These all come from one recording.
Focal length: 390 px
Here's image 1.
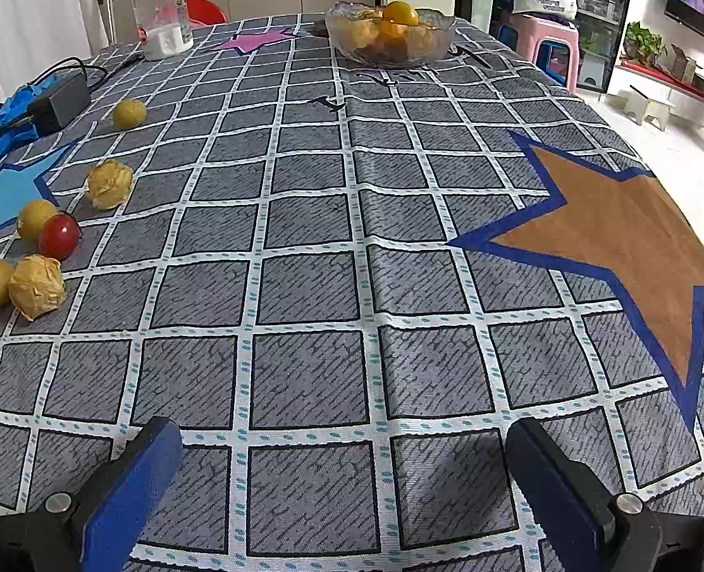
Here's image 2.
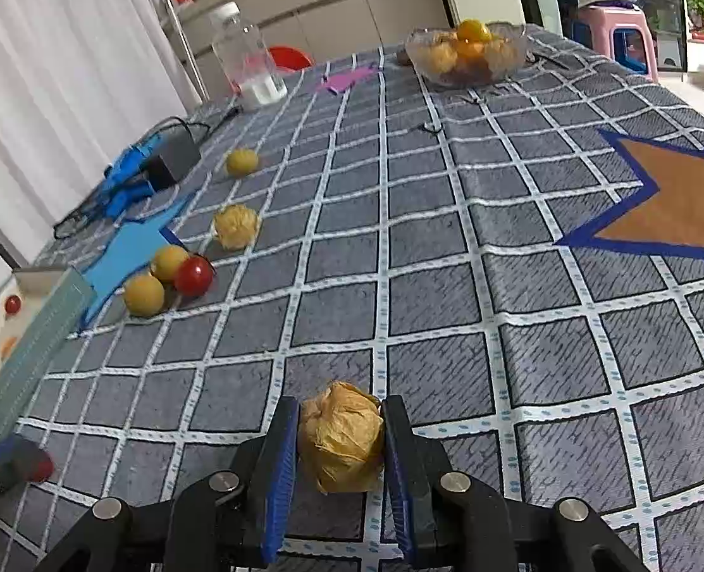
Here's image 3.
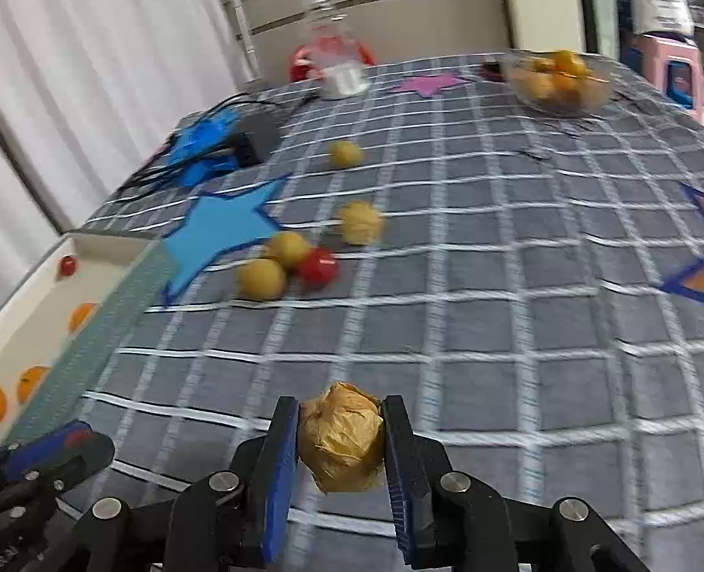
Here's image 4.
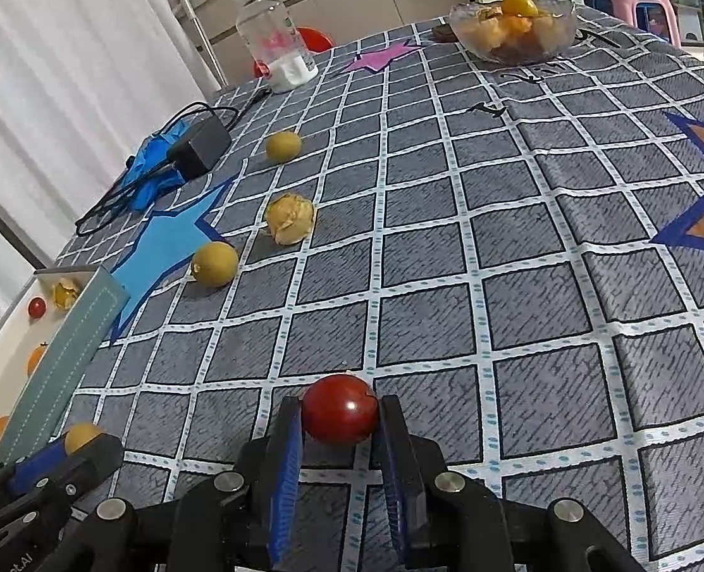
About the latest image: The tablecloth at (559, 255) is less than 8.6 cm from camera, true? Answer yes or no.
No
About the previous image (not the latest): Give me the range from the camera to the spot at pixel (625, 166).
24.2 cm
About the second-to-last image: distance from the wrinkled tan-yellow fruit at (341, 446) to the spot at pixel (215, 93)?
162.1 cm
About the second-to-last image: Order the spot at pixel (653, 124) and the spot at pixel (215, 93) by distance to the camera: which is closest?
The spot at pixel (653, 124)
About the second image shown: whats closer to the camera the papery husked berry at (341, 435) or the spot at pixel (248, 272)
The papery husked berry at (341, 435)
